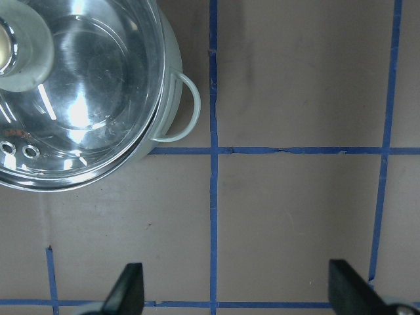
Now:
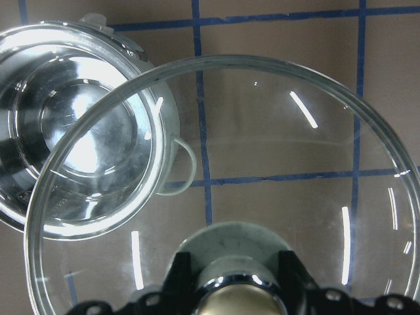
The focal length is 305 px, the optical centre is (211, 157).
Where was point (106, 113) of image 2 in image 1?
moved
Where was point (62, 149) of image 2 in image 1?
moved
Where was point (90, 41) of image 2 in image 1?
out of view
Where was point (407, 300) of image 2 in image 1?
on the gripper
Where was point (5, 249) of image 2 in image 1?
out of view
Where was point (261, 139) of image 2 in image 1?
[279, 102]
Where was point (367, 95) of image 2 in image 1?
[403, 60]
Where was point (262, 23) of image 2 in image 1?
out of view
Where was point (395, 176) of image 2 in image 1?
out of view
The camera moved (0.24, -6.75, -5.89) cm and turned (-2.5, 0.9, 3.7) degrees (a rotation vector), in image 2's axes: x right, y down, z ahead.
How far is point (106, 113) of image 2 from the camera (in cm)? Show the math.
Match in image 1: it moved, so can't triangulate
Depth by eye ≈ 18.9 cm
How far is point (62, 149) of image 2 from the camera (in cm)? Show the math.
Match in image 1: it moved, so can't triangulate
Depth by eye ≈ 18.3 cm
